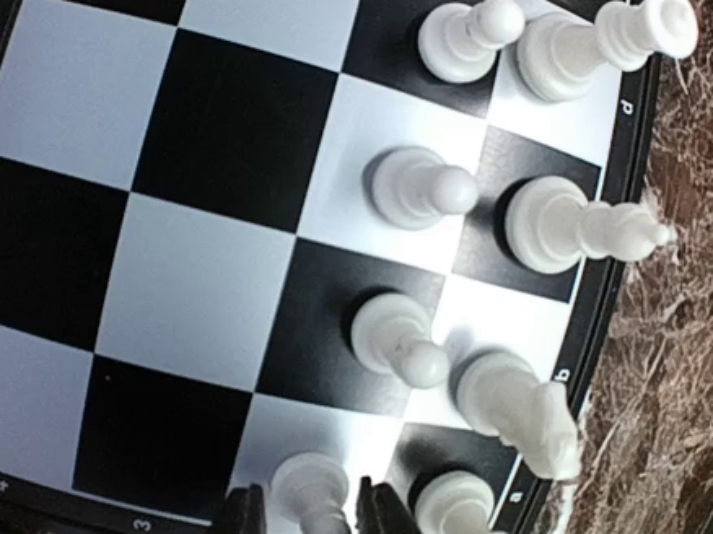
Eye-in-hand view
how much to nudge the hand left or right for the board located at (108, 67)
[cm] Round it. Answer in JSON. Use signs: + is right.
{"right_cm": -4}
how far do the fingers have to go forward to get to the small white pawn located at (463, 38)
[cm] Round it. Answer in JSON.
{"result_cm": 4}
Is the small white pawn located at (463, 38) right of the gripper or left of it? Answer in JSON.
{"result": "right"}
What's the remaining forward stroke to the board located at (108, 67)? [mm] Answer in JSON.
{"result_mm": 36}
